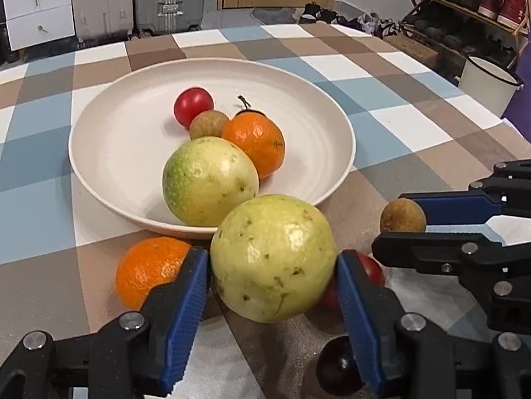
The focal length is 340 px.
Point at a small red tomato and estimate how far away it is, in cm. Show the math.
Pixel: (194, 100)
Edges: (175, 117), (208, 92)
Apparent size = √((208 − 175)² + (117 − 92)²) = 41 px
True size ≈ 3.0 cm
Depth = focal length × true size / apparent size = 340 × 3.0 / 41 = 24.9 cm
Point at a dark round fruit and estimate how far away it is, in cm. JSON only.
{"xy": [338, 376], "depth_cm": 11.3}
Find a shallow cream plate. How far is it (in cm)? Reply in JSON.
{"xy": [121, 142], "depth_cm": 22.4}
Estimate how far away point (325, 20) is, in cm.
185.0
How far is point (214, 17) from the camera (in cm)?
190.4
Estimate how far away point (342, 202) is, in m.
0.216
